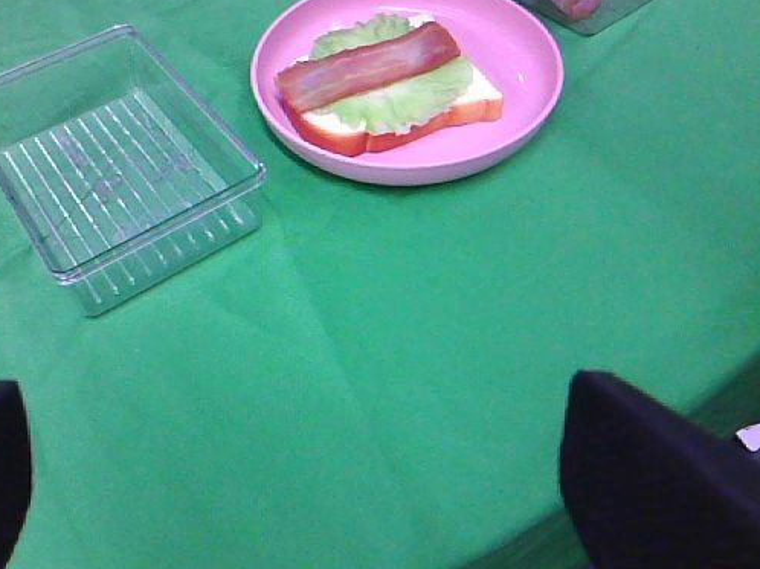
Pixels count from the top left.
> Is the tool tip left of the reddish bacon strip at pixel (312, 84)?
Yes.
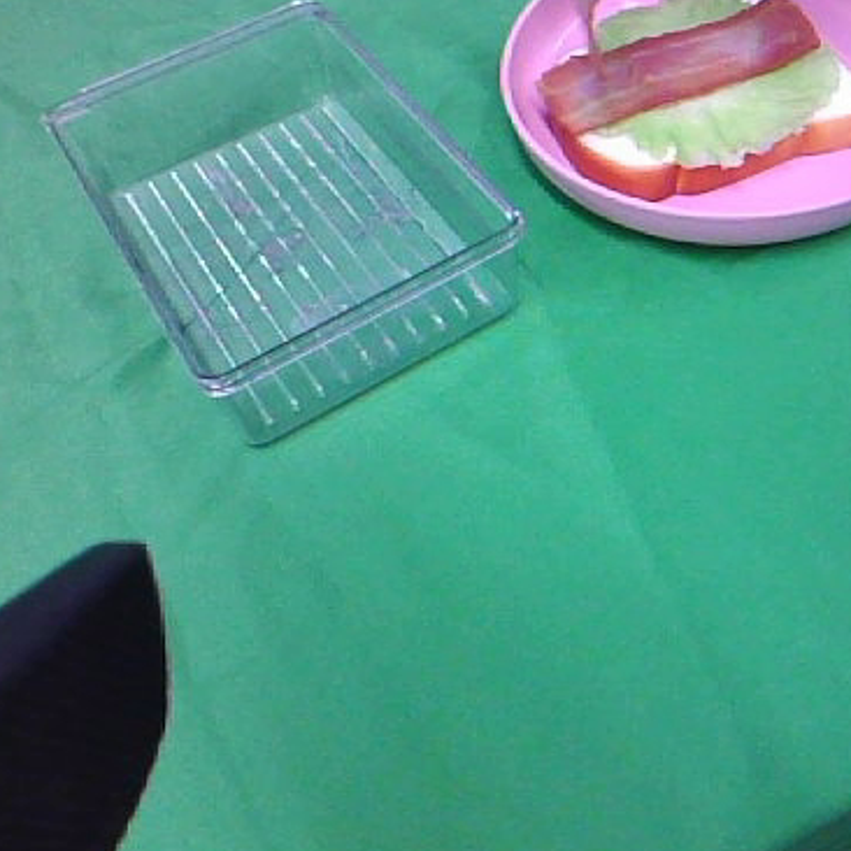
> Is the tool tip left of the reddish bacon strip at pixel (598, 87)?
Yes.
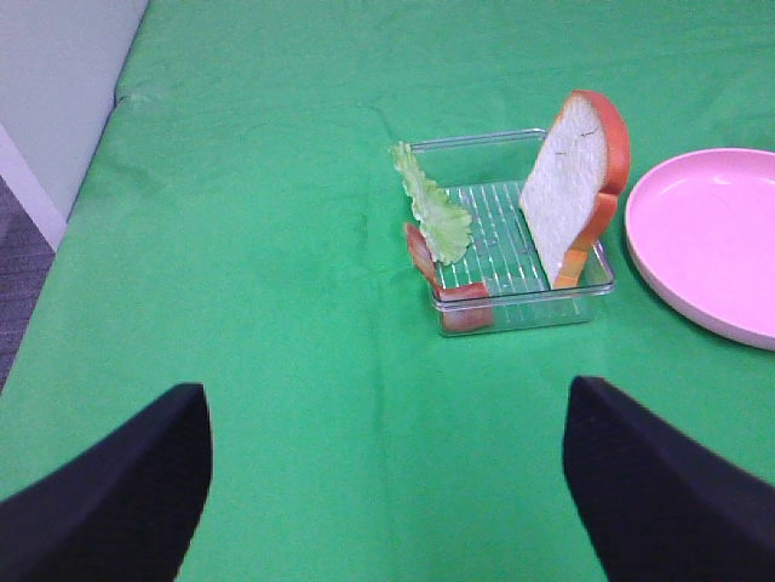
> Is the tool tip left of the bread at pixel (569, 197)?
Yes.
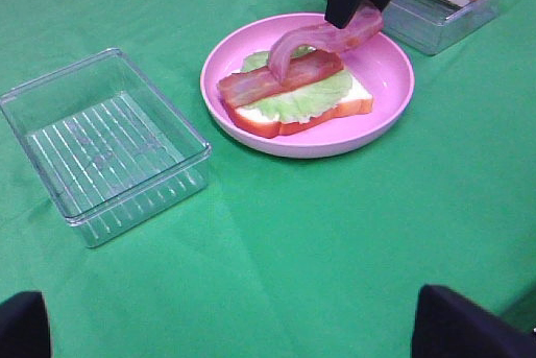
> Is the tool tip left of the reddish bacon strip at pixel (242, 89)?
Yes.
